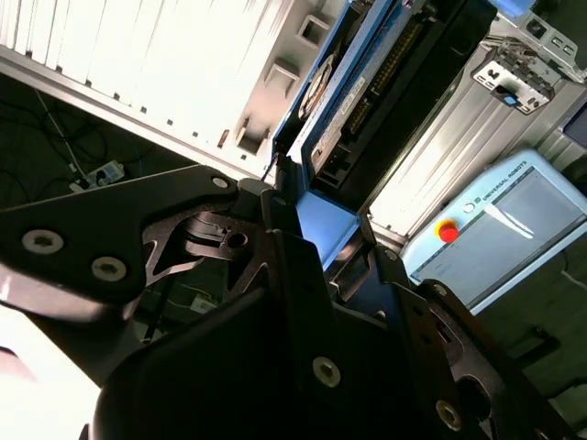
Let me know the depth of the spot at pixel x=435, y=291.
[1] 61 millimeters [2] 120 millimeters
2

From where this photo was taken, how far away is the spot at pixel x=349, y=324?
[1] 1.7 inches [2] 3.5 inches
2

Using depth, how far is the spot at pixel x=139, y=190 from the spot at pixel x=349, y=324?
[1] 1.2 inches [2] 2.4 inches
2

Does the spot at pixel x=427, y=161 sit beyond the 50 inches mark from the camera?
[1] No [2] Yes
1

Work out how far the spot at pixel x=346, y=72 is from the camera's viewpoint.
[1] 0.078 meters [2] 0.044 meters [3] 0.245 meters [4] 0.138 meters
4

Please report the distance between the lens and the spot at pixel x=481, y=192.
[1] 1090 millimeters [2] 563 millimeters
2

